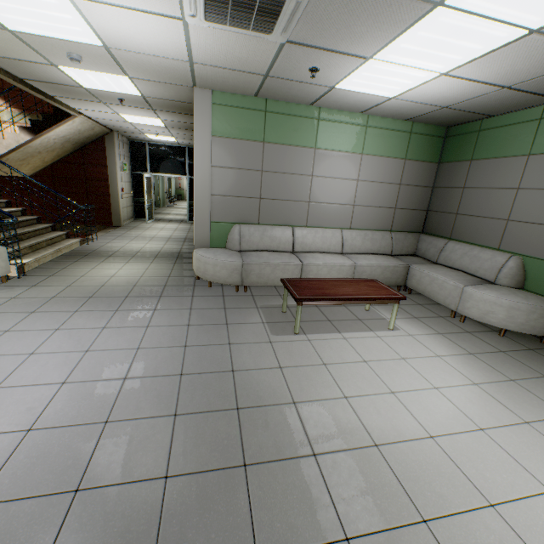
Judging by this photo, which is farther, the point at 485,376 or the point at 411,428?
the point at 485,376

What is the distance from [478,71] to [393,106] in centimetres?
155

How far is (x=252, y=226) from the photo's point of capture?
5.25 metres

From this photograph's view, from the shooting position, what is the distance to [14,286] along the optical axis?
14.1ft

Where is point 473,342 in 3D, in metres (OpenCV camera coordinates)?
(2.77, 0.97, 3.73)

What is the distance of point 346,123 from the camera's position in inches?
204

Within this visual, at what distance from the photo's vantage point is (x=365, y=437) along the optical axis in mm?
2129

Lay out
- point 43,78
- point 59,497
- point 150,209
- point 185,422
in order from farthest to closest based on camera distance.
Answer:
point 150,209, point 43,78, point 185,422, point 59,497

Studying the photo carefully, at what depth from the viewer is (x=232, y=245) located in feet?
17.0

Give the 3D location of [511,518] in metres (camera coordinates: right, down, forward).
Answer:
(1.46, 1.50, 1.66)

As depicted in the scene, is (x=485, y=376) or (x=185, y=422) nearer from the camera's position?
(x=185, y=422)

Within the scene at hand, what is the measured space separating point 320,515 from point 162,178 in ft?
66.0

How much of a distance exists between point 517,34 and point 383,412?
3580 mm

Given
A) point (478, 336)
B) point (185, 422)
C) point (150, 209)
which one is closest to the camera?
point (185, 422)

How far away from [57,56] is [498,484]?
6525 millimetres

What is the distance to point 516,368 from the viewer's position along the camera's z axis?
10.5ft

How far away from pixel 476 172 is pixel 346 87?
9.87 feet

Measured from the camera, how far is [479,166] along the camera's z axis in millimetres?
4965

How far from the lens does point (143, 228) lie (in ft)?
33.9

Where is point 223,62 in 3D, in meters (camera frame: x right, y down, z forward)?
(-0.61, -2.68, 3.47)

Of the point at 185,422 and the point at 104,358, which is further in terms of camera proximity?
the point at 104,358

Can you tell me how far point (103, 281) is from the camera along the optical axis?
481cm

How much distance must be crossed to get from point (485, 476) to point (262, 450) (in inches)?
61.8
